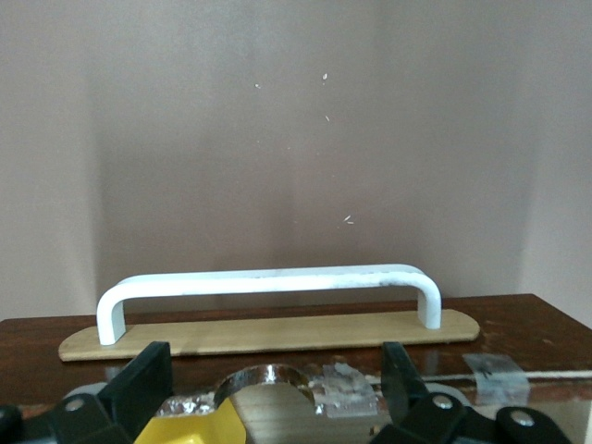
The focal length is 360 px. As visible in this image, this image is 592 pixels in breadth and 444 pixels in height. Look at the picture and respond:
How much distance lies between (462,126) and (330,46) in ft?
0.42

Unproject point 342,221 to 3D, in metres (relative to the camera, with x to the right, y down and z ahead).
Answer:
(0.039, -0.004, 0.321)

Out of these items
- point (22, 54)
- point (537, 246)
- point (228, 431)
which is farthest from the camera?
point (537, 246)

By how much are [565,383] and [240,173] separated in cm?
25.4

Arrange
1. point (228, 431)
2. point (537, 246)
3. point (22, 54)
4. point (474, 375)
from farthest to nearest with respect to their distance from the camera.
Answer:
point (537, 246) → point (22, 54) → point (228, 431) → point (474, 375)

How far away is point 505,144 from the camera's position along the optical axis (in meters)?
0.31

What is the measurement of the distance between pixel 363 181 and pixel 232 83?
0.14m

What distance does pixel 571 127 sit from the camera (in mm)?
306

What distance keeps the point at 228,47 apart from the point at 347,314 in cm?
22.1

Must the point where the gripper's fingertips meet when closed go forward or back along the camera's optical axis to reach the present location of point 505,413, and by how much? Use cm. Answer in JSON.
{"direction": "back", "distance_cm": 6.5}

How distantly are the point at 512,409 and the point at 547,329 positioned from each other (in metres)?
0.14

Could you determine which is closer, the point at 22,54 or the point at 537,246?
the point at 22,54

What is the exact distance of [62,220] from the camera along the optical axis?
1.026ft

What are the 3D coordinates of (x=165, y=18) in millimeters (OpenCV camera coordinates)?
(-103, -159, 273)

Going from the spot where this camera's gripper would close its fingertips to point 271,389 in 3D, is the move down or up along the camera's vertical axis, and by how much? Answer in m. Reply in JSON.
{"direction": "down", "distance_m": 0.036}

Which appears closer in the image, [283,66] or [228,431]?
[228,431]

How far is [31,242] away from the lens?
0.32 metres

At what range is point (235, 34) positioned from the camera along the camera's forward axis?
0.910 ft

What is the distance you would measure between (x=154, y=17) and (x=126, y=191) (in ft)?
0.46

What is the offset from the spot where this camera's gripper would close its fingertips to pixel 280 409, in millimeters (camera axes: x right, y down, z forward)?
(-1, 50, 54)

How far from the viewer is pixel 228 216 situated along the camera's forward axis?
1.039 feet

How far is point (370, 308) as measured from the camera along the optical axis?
23.8 centimetres

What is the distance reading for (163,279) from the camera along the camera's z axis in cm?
20.8

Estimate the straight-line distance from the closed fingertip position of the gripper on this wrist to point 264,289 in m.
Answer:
0.05

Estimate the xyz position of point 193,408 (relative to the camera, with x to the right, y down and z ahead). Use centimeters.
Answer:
(-4.7, 8.2, 16.0)

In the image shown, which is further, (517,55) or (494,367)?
(517,55)

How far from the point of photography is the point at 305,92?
11.46 inches
